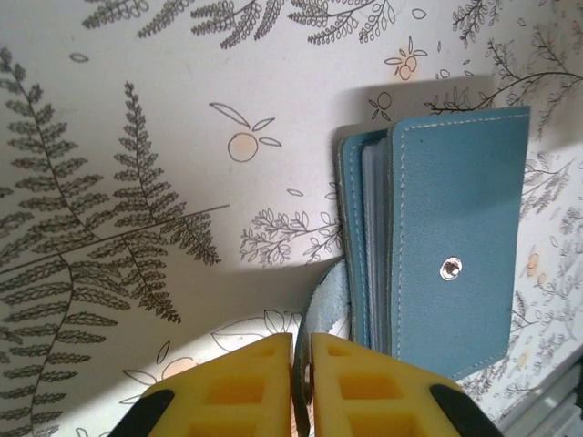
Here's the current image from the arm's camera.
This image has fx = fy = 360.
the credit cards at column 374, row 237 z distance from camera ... 11.4cm
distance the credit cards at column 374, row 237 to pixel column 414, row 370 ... 5.1cm
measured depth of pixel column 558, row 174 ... 19.0cm
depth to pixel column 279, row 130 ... 10.0cm
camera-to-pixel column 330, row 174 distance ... 11.2cm
